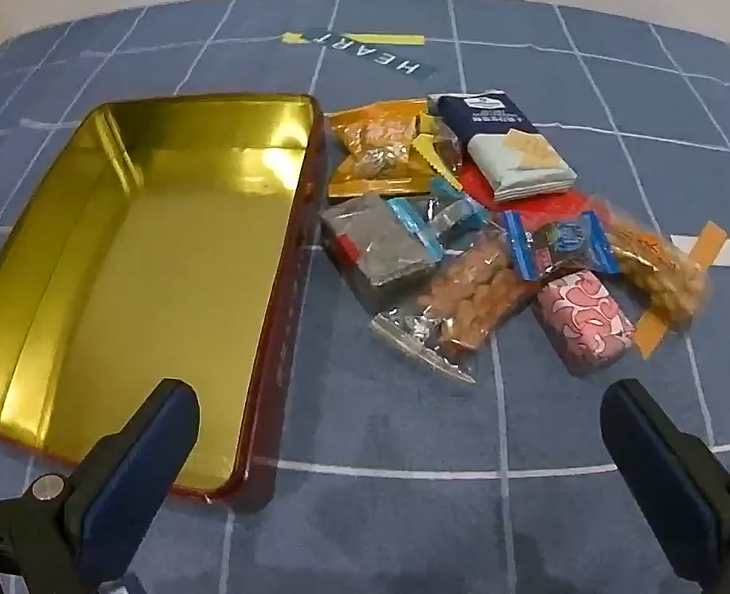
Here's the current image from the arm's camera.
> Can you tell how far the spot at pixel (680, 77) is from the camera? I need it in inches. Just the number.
18.5
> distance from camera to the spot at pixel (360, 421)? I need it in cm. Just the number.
23.0
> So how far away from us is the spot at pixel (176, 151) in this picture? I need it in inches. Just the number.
12.1
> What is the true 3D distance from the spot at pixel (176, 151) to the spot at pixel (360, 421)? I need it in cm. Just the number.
22.1
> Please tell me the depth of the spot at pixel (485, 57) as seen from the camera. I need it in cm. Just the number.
42.4
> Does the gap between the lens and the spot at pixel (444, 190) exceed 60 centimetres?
No
